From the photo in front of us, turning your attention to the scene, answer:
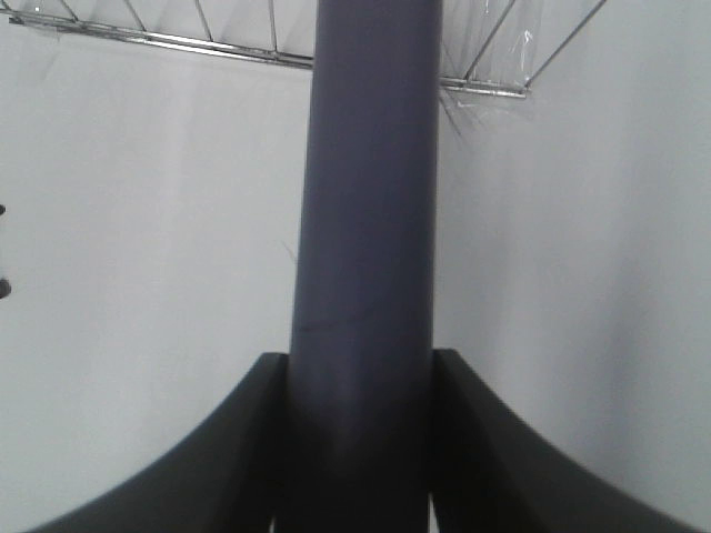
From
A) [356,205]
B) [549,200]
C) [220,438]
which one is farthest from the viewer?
[549,200]

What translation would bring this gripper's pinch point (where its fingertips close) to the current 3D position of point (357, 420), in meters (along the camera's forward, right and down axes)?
(-0.022, 0.000, -0.001)

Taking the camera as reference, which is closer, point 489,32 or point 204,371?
point 204,371

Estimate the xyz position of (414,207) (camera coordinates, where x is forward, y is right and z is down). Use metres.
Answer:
(0.107, 0.011, -0.008)

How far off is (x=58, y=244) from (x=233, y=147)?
10.9cm

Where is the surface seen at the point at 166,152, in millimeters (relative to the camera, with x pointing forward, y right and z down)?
(316, -107, -53)

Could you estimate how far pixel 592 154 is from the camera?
1.099 feet

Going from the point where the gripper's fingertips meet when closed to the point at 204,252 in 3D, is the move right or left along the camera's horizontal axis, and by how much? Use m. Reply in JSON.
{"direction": "left", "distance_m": 0.085}

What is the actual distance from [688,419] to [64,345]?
356mm

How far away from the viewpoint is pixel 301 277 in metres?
0.107

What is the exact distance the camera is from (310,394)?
3.98 inches

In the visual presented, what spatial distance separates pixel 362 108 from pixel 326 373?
0.051 meters

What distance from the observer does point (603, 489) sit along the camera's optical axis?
0.233 feet

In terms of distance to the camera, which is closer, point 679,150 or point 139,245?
point 139,245

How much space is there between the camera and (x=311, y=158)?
0.362 ft

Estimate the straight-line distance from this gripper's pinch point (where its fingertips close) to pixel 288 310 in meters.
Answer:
0.198

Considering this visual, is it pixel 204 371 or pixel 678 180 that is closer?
pixel 204 371

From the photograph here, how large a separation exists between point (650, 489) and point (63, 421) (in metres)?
0.330

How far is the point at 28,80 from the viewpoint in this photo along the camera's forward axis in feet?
1.024

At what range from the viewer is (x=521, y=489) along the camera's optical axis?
70 mm

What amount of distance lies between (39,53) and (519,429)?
333mm

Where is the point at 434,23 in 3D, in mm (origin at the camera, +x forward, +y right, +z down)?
(116, 16, -46)

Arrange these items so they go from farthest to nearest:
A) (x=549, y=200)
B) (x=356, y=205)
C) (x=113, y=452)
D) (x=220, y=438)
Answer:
(x=549, y=200), (x=113, y=452), (x=356, y=205), (x=220, y=438)

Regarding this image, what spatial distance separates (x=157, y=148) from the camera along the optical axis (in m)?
0.315

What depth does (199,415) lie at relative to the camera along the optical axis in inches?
12.10

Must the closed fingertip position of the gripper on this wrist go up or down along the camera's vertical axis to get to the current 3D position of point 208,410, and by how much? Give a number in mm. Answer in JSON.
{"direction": "down", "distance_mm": 59}

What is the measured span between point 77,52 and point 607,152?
312mm
